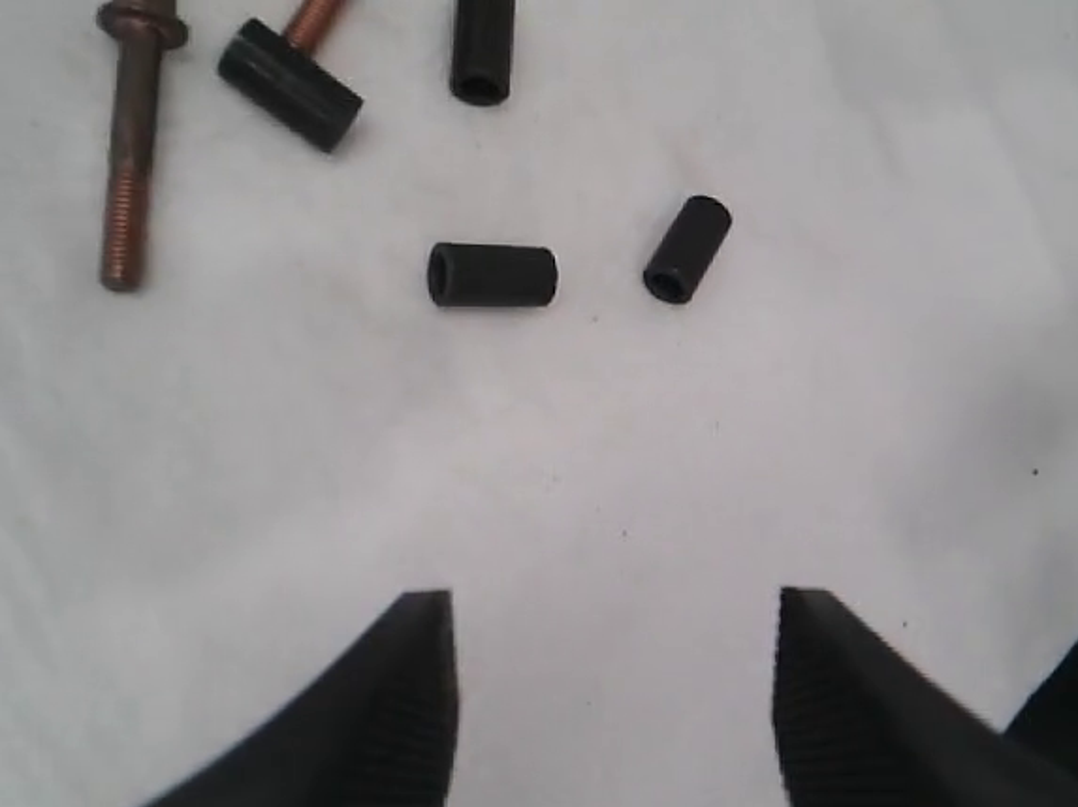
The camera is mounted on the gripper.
I want to know how far the sleeves at (491,277) is from the camera. 26.0 cm
Looking at the sleeves at (491,277), how wide is it? 1.8 cm
Measure longest side of the sleeves at (491,277). 3.7 cm
